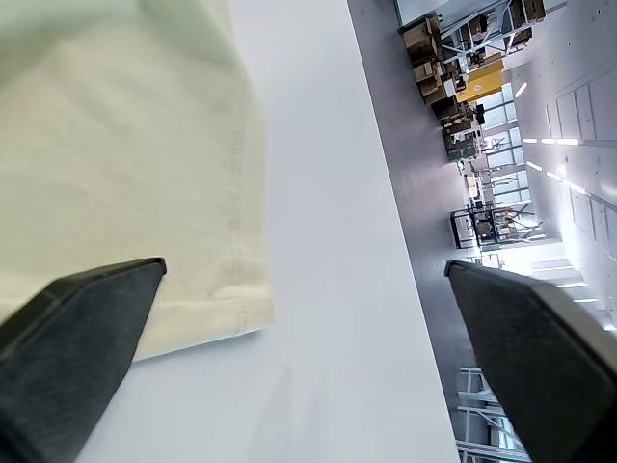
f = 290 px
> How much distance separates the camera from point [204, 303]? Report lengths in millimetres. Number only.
111
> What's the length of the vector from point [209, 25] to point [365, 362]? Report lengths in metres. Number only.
0.219
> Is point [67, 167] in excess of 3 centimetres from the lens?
yes
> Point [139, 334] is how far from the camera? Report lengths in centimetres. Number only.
8.1
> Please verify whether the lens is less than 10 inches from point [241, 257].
yes
